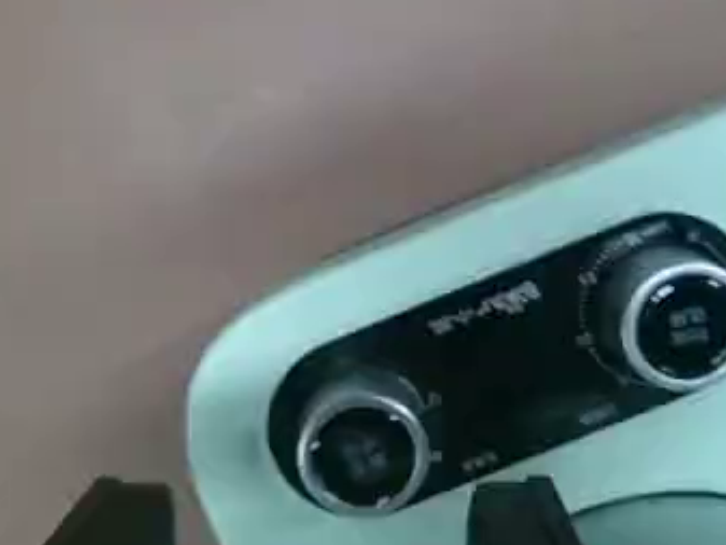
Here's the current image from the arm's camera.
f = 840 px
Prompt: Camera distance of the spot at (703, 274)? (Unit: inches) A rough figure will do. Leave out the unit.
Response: 8

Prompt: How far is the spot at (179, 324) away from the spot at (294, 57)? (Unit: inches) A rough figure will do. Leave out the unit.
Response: 4

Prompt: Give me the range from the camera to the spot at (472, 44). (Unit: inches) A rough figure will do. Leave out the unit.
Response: 10

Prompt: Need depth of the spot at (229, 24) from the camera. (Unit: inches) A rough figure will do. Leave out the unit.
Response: 10

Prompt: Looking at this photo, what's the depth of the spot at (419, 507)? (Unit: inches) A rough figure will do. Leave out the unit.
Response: 9

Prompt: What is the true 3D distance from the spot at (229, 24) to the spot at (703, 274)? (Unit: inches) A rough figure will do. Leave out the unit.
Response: 6

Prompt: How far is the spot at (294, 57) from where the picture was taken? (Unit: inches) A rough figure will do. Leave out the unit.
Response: 10

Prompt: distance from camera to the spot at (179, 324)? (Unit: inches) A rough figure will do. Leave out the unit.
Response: 11

